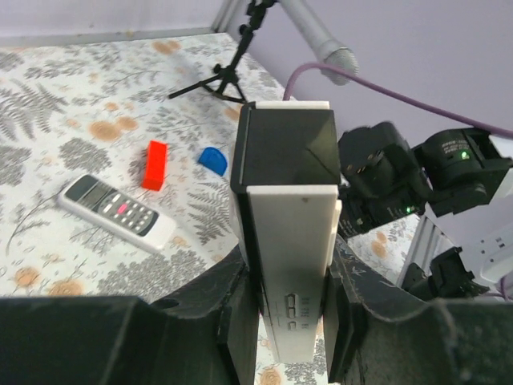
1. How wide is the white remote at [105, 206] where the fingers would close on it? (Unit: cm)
5.2
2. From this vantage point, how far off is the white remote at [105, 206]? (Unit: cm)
41.7
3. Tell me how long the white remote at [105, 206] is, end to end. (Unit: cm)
13.2
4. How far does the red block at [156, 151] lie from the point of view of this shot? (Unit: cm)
50.3
